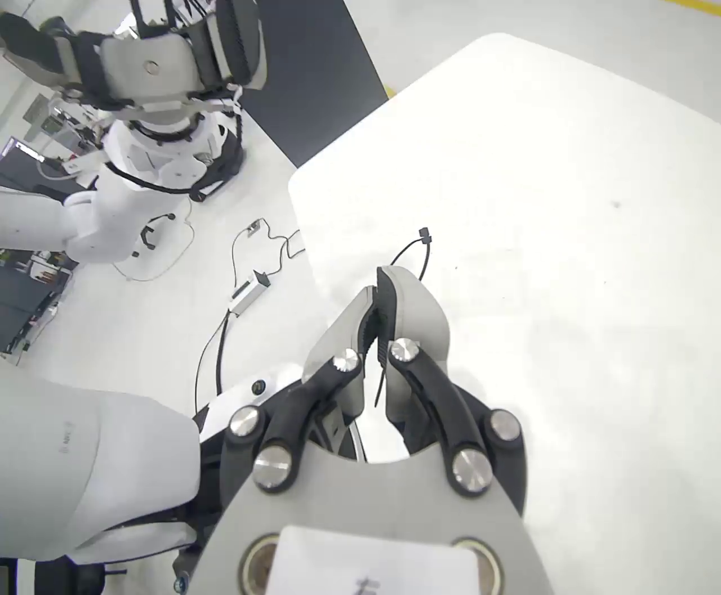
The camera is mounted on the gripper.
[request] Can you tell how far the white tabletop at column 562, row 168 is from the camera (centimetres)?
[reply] 36.4 centimetres
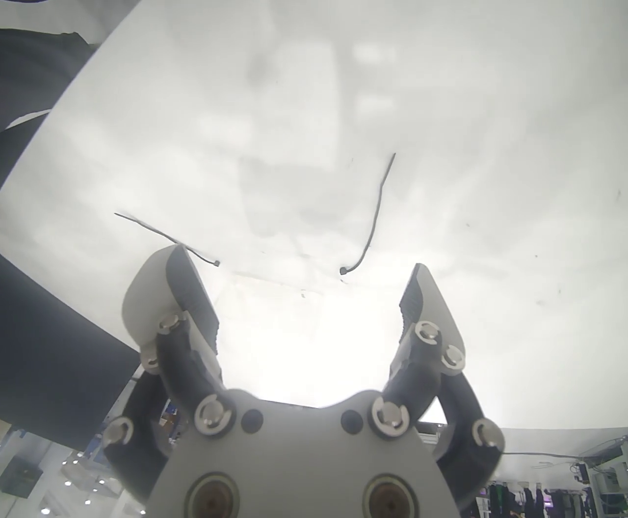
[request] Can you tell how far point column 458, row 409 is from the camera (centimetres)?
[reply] 6.8 centimetres
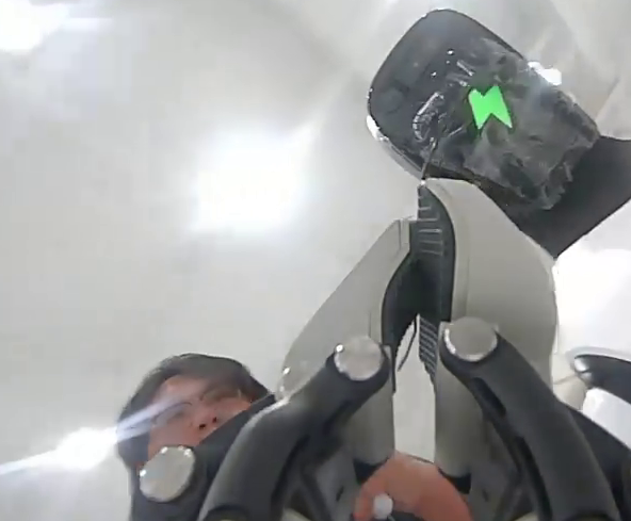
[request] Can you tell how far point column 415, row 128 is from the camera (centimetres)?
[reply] 45.9 centimetres
